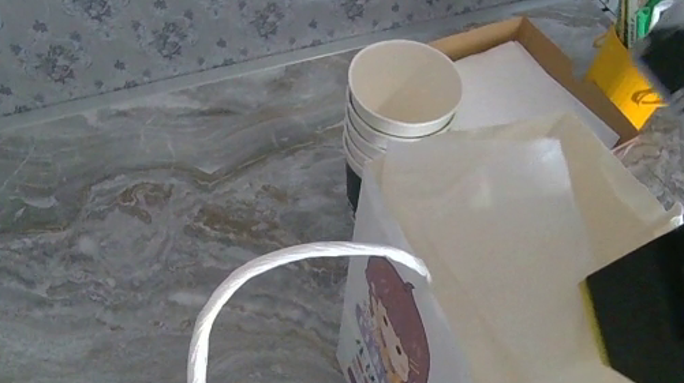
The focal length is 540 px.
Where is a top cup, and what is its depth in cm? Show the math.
Pixel: (406, 83)
Edge pixels: (350, 88), (460, 88)
Apparent size = 460 - 350 = 110 px
Physical size: about 8.4 cm
Depth = focal length * physical size / apparent size = 540 * 8.4 / 110 = 41.2 cm
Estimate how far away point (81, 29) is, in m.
0.539
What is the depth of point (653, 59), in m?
0.155
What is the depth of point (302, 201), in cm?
54.8
